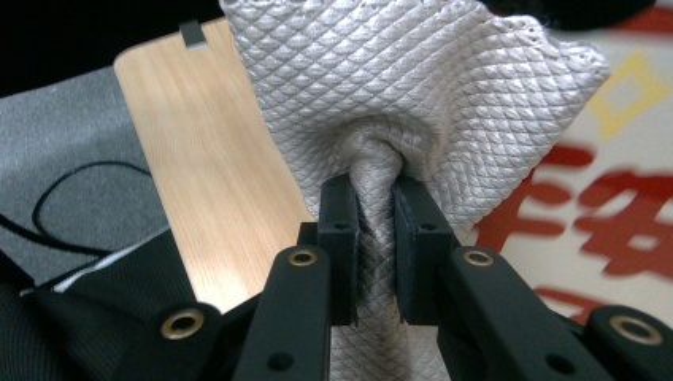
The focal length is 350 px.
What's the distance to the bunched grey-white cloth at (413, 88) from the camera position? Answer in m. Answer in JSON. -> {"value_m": 0.082}
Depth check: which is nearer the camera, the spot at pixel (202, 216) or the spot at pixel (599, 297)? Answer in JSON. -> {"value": "spot at pixel (599, 297)"}
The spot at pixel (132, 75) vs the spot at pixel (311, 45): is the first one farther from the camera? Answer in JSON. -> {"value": true}
